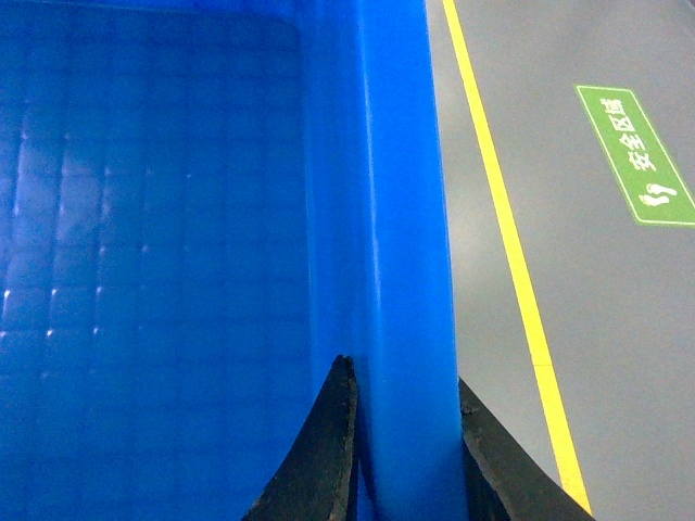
Query: Depth order question: does the point at x=137, y=443 come after the point at x=359, y=135 going away from the camera?
Result: yes
Query: Which is farther out, the point at x=134, y=472 or the point at x=532, y=380?
Result: the point at x=532, y=380
Query: How far is the point at x=255, y=197 from where the picture was taken, in millimetres?
Result: 238 millimetres
